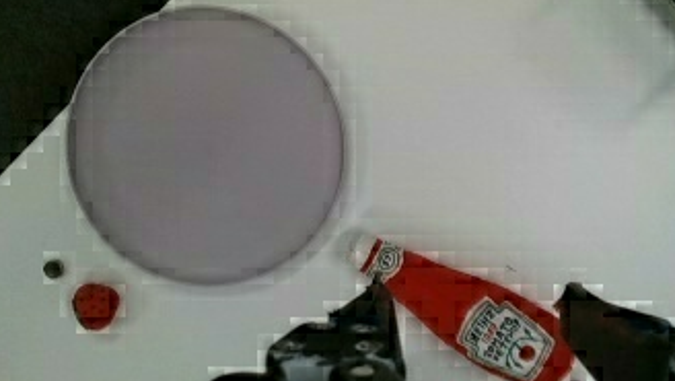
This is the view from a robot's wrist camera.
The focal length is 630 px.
the table seen at [486, 110]–the Ketchup seen at [472, 318] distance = 18.5cm
camera depth of the Ketchup seen at [472, 318] = 53.7cm
the table seen at [486, 110] z-depth = 57.0cm
the point at [604, 114] distance from viewpoint = 57.0cm
farther target (the point at [523, 283], the point at [661, 373]) = the point at [523, 283]
point-to-point distance the point at [336, 361]–the point at [661, 373] = 6.7cm
the point at [665, 307]/the point at [336, 361] farther from lens = the point at [665, 307]
